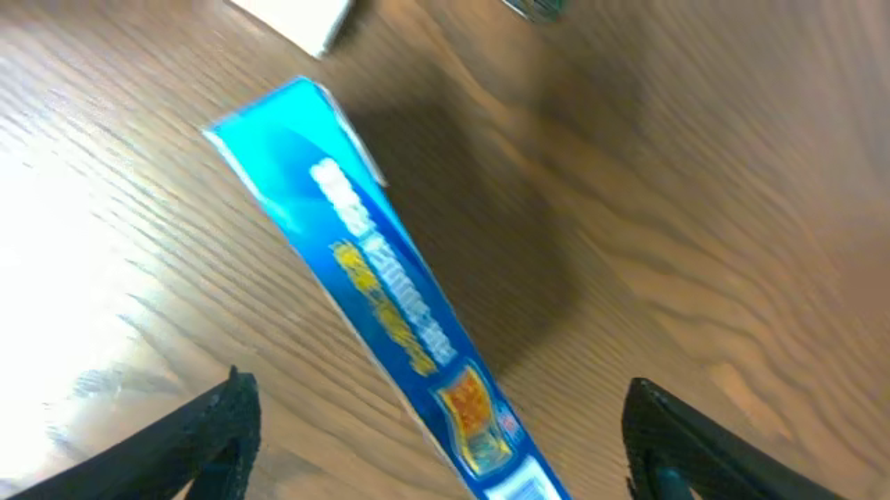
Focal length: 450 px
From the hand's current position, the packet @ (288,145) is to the left.
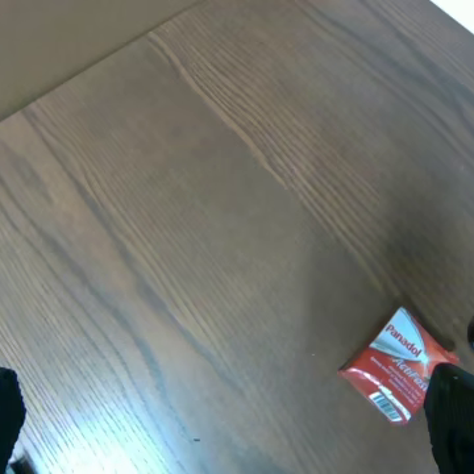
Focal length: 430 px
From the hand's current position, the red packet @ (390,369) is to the right.
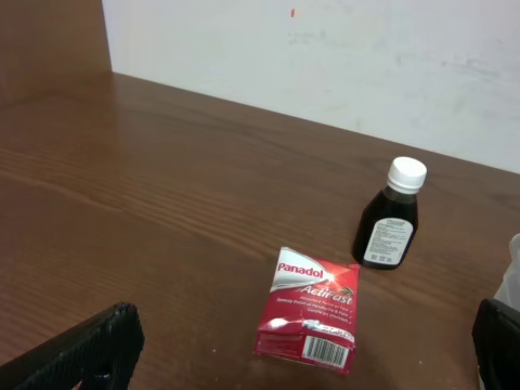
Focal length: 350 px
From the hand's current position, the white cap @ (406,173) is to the right.
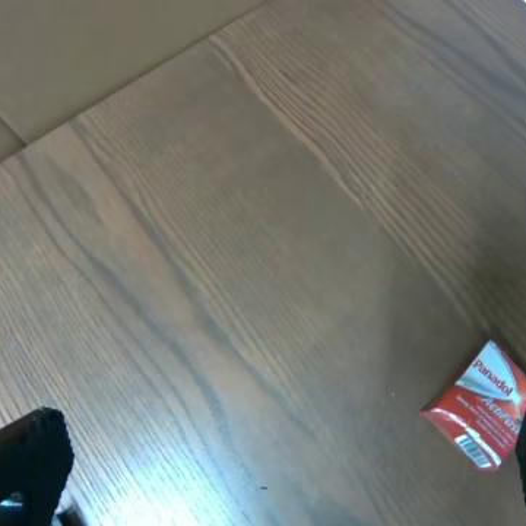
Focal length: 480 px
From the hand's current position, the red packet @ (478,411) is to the right.
